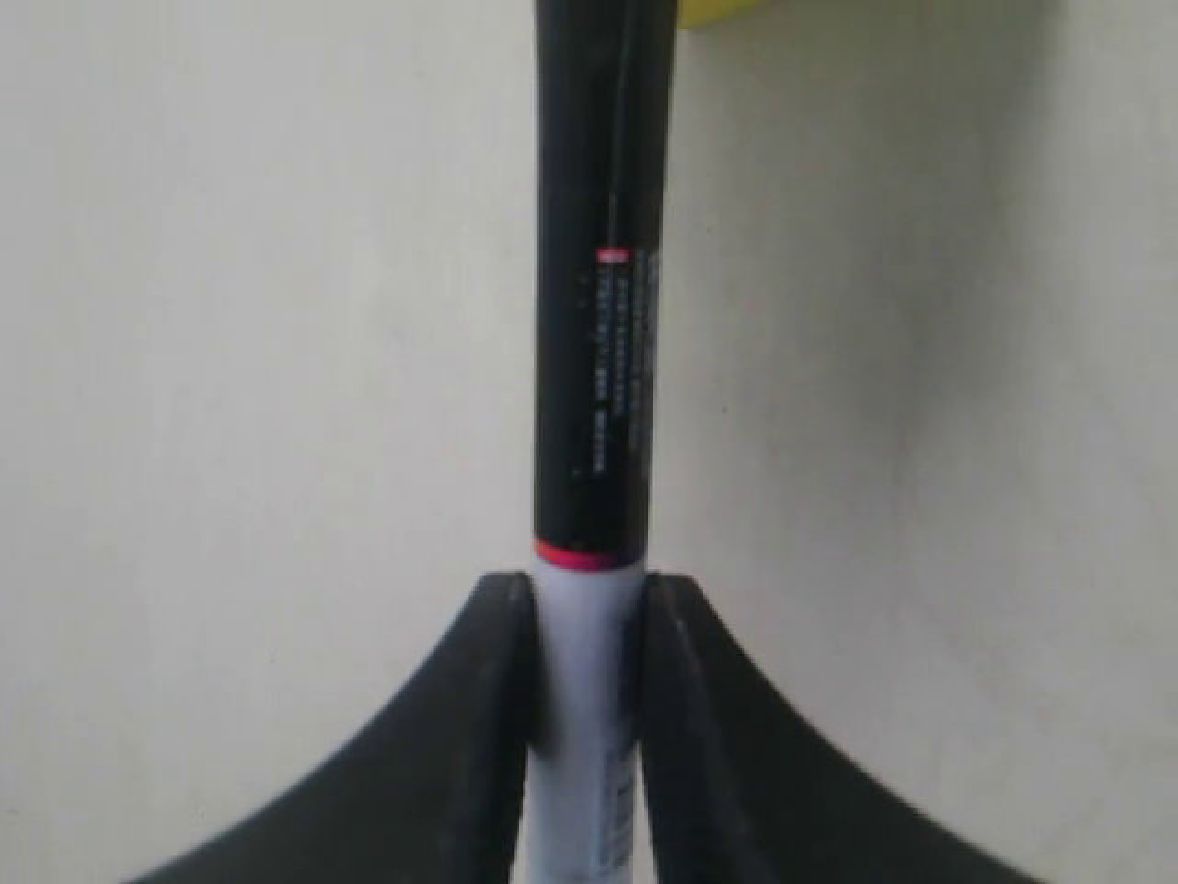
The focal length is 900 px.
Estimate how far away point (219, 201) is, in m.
0.225
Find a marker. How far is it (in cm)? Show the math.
Location: (600, 332)
Endpoints: (535, 441), (650, 442)
Span in pixels = sqrt((650 - 535)^2 + (442 - 441)^2) = 115 px
Real span ≈ 1.3 cm
Depth = focal length * real span / span in pixels = 900 * 1.3 / 115 = 10.2 cm
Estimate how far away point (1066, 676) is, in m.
0.139
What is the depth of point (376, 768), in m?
0.073
